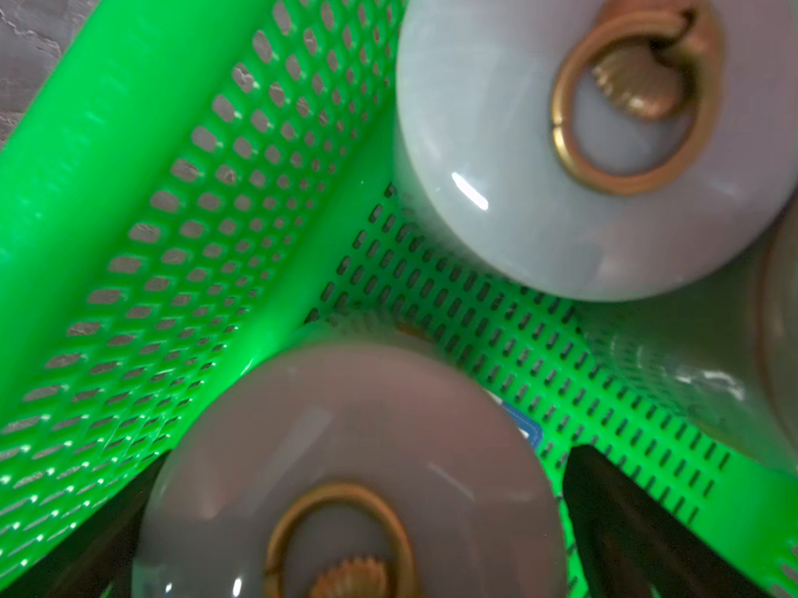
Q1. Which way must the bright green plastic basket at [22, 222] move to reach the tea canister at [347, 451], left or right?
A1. right

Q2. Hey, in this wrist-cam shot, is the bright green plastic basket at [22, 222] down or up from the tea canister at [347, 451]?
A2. up

